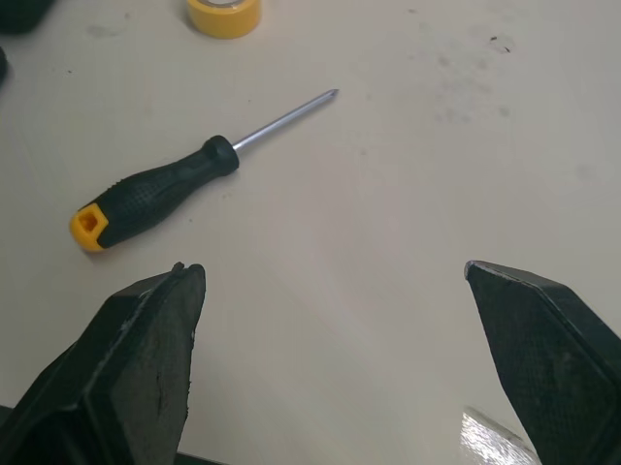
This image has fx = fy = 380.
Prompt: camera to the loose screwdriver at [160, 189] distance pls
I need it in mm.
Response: About 174 millimeters

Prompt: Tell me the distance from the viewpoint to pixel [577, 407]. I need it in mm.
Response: About 60 millimeters

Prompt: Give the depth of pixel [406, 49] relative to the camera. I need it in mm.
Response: About 233 millimeters

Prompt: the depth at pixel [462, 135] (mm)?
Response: About 215 millimeters

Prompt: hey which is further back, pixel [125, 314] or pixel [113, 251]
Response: Pixel [113, 251]

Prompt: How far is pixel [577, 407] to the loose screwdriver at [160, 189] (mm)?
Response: About 167 millimeters

